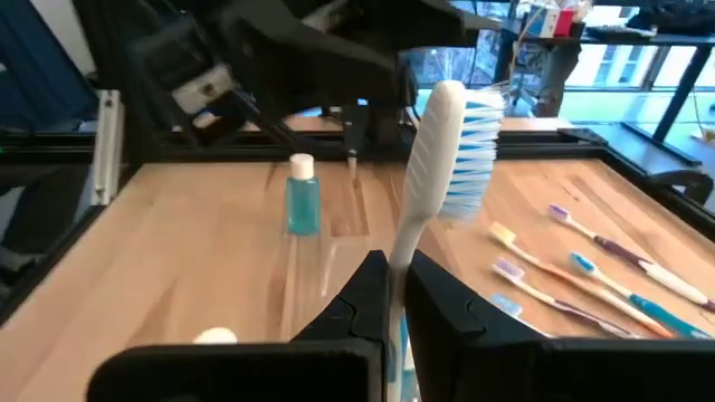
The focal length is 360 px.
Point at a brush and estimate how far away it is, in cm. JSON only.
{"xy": [664, 277], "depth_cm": 36.0}
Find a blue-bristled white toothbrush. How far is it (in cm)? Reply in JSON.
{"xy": [584, 264], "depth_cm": 36.5}
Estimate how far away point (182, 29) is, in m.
0.172
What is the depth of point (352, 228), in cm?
42.2
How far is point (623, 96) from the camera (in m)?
3.463
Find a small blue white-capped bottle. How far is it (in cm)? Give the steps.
Location: (302, 185)
Edge pixels: (286, 194), (320, 194)
Size in pixels = 320 - 286 = 34 px
Physical size ≈ 3.6 cm
Depth = focal length · physical size / size in pixels = 360 · 3.6 / 34 = 38.1 cm
